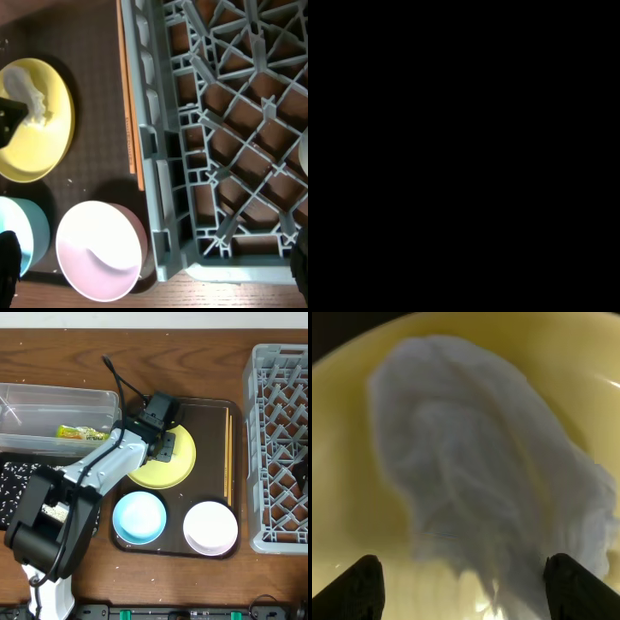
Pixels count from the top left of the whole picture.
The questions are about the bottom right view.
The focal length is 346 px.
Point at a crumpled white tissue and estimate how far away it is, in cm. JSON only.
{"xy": [480, 473], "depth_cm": 10.0}
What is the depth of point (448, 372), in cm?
9.9
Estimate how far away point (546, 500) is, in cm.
10.2
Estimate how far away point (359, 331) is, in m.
0.115
